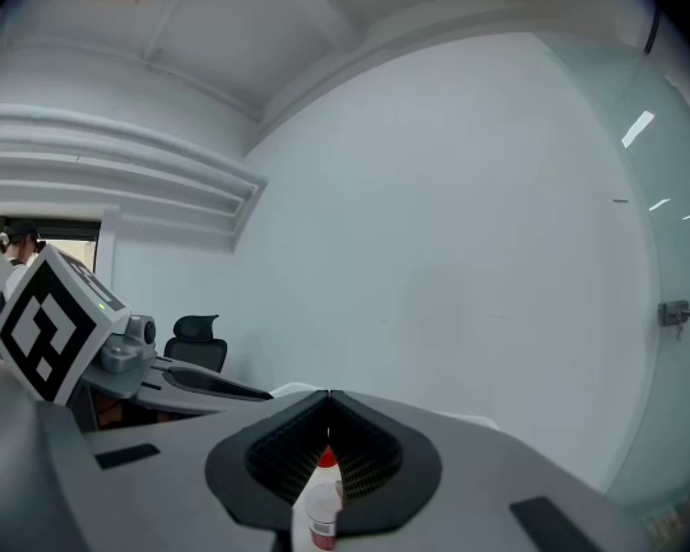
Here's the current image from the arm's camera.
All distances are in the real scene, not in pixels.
[INFO] the point at (484, 386) distance from the point at (265, 346): 48.2 inches
[INFO] the point at (269, 338) depth: 45.8 inches
[INFO] camera depth of the point at (484, 386): 22.3 inches
[INFO] range the point at (304, 115) to the point at (279, 117): 23.2 inches
[INFO] relative depth the point at (279, 117) wrt the point at (265, 346): 13.8 inches
[INFO] farther object (the point at (484, 403) | the point at (304, 115)): the point at (304, 115)
[INFO] the point at (330, 204) camera range: 39.1 inches
[INFO] est. distance the point at (330, 204) to the point at (484, 403): 44.5 inches
